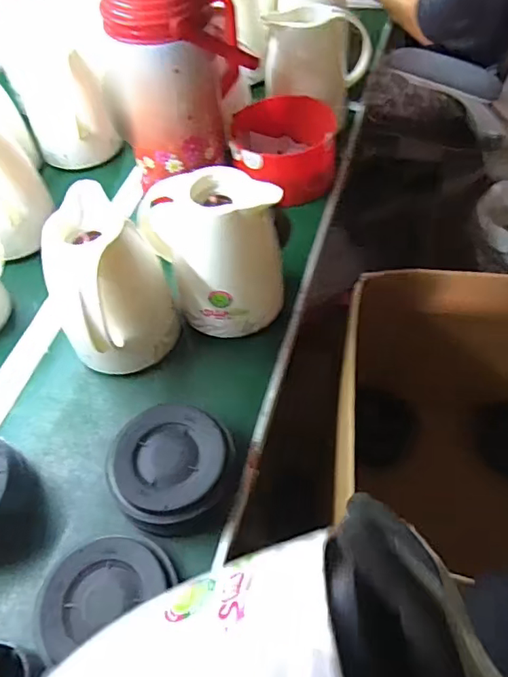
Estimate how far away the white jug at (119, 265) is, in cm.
65.2
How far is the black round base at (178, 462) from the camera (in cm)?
58.3
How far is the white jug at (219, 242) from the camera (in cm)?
69.0
